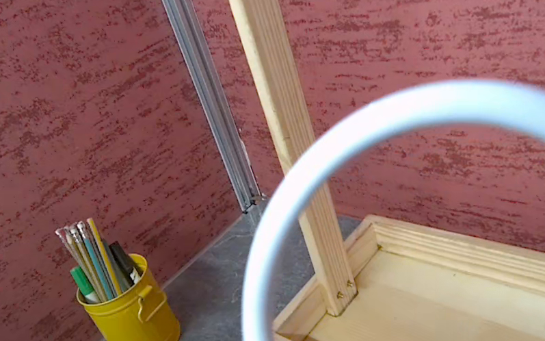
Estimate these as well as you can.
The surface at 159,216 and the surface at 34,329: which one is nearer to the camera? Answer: the surface at 34,329
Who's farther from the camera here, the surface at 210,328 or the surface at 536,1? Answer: the surface at 210,328
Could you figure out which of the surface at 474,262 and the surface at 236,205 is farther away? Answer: the surface at 236,205
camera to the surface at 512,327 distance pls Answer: about 47.4 centimetres
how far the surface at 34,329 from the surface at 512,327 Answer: about 65.4 centimetres
